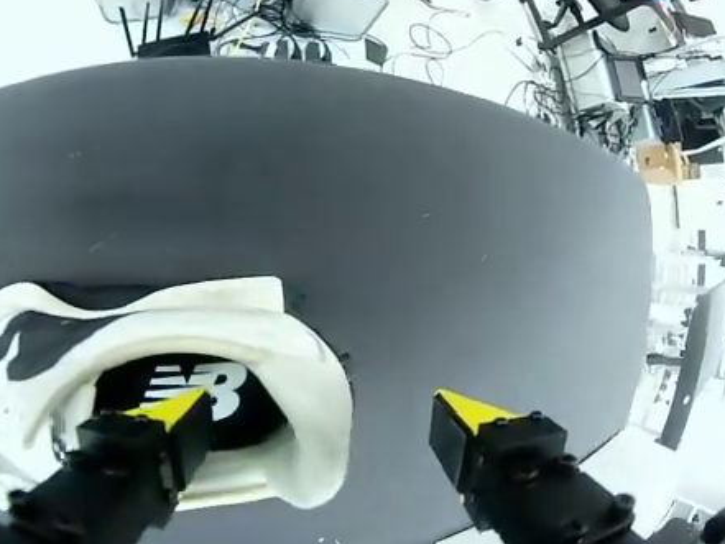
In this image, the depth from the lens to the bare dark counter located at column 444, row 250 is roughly 0.236m.
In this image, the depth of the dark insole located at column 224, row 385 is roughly 0.151m.
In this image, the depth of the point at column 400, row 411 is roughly 0.231m.
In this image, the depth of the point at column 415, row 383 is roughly 0.234m.
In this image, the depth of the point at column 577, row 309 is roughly 0.306m.
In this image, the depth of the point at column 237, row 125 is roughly 0.179m.
